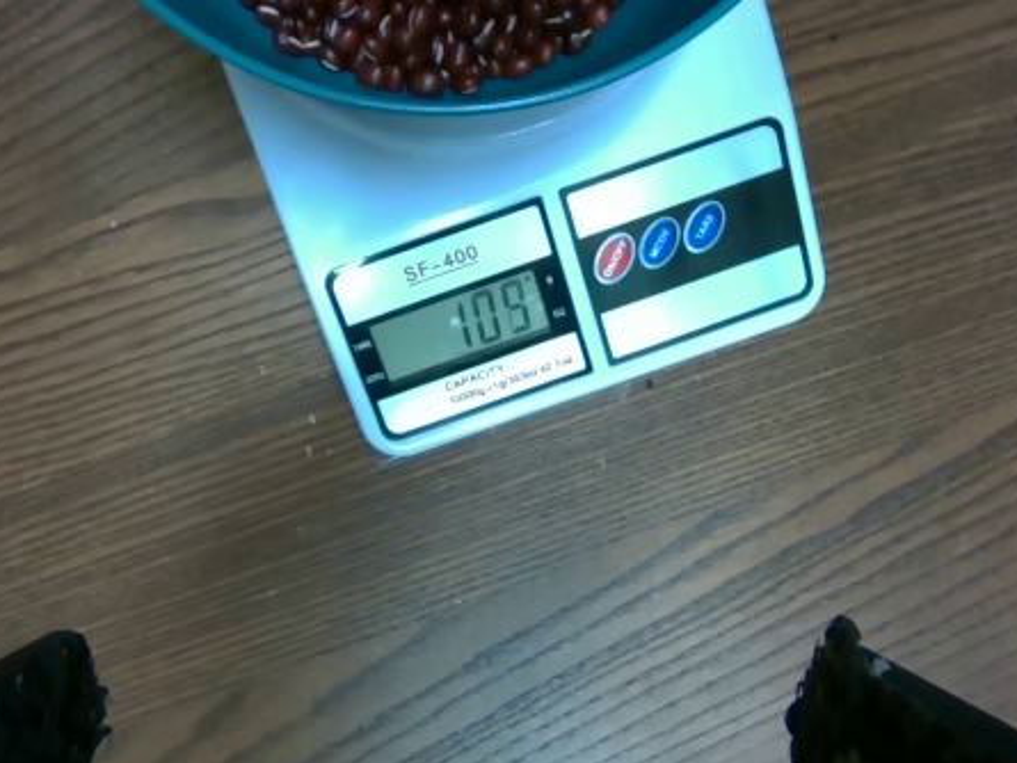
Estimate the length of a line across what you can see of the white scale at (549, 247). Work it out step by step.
Actual span ≈ 15.3 cm
Edges: (299, 267), (792, 103)
Apparent span = √((792 - 299)² + (267 - 103)²) = 520 px
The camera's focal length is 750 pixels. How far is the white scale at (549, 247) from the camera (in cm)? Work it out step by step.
Depth = focal length × actual span / apparent span = 750 × 15.3 / 520 = 22.1 cm
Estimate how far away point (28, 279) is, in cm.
23.7
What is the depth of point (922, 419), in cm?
25.5
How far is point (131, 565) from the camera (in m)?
0.253
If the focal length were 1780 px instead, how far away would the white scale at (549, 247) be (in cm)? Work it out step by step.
Depth = focal length × actual span / apparent span = 1780 × 15.3 / 520 = 52.4 cm
